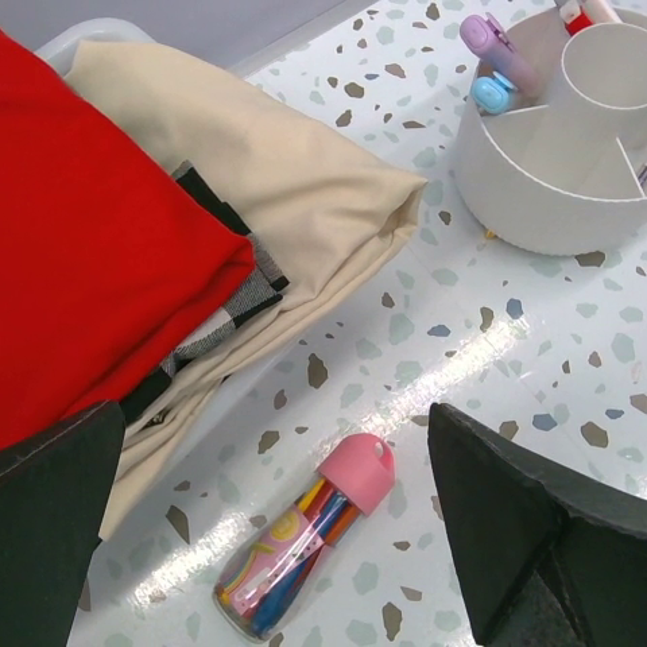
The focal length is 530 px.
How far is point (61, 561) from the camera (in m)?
0.11
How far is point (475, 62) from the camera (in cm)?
44.8
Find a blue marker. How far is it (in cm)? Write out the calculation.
Pixel: (491, 92)
Edges: (484, 75), (503, 113)
Span in the image = √((503 − 484)² + (113 − 75)²) = 42 px
True span ≈ 2.4 cm
Distance from the camera = focal length × true span ÷ span in the image = 530 × 2.4 ÷ 42 = 30.3 cm
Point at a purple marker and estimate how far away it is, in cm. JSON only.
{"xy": [491, 41], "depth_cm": 28.7}
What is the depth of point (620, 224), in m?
0.32
